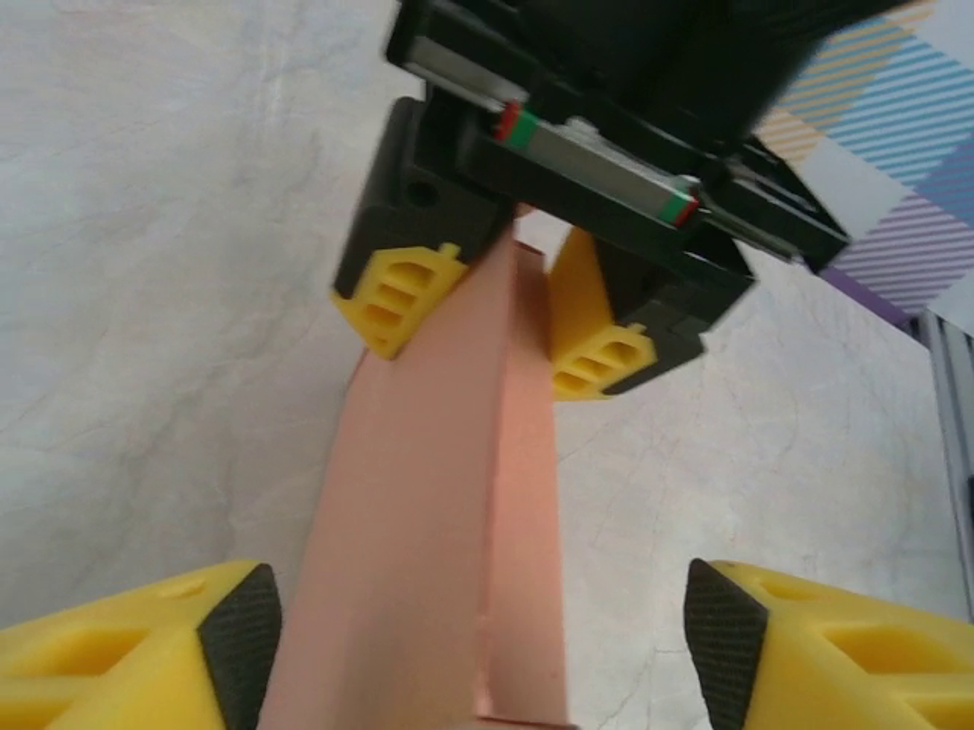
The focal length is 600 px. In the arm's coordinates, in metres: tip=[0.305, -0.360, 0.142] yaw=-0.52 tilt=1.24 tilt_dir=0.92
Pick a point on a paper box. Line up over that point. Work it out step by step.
Paper box: at (442, 517)
Spot straight below the gripper: (483, 592)
Offset right in the image ≈ -0.007 m
Offset up in the image ≈ 0.011 m
Image right, in the arm's axes = (cos(yaw), sin(yaw)) = (cos(-0.52), sin(-0.52)) = (0.868, -0.497)
Image up, in the arm's axes = (-sin(yaw), cos(yaw)) = (0.497, 0.868)
Move = offset right × image right + offset up × image up = -0.007 × (0.868, -0.497) + 0.011 × (0.497, 0.868) = (-0.001, 0.013) m
Target = tip + move = (0.305, -0.360) + (-0.001, 0.013) = (0.304, -0.347) m
Length of the move = √((-0.001)² + 0.013²) = 0.013 m
Lined up already (within 0.02 m)? 0.013 < 0.02, so yes
